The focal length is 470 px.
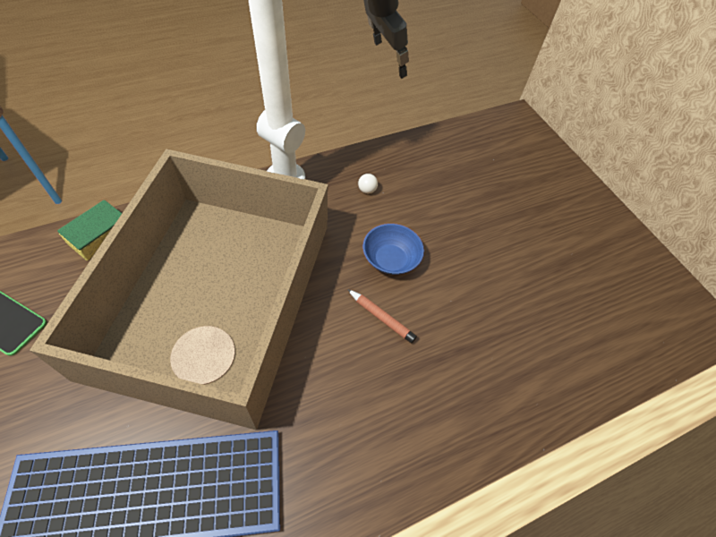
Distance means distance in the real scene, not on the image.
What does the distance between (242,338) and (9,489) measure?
1.176 feet

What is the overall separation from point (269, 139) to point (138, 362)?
0.435 metres

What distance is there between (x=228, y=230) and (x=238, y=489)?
1.509 ft

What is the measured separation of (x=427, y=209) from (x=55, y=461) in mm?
748

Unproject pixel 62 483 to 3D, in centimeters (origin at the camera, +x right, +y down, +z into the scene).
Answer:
(-39.8, 29.0, 62.6)

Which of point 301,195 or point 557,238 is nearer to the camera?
point 301,195

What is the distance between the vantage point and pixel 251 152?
2148mm

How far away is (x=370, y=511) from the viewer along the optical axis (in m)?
0.645

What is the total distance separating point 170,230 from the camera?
2.887 feet

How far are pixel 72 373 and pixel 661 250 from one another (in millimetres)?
1072

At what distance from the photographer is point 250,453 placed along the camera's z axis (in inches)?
26.01

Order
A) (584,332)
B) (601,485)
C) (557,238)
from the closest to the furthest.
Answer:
(584,332)
(557,238)
(601,485)

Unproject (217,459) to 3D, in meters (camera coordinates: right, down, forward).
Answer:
(-0.199, 0.270, 0.656)

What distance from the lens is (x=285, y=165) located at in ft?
2.900

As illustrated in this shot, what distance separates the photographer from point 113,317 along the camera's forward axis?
0.767 meters

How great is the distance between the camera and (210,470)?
0.648m

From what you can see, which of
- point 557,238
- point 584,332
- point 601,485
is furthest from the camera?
point 601,485

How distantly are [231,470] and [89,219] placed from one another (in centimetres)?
51.7

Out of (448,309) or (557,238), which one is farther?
(557,238)

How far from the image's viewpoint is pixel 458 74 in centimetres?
258.3

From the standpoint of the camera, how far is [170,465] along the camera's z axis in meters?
0.645

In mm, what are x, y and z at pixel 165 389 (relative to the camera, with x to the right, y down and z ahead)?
(-257, 162, 621)
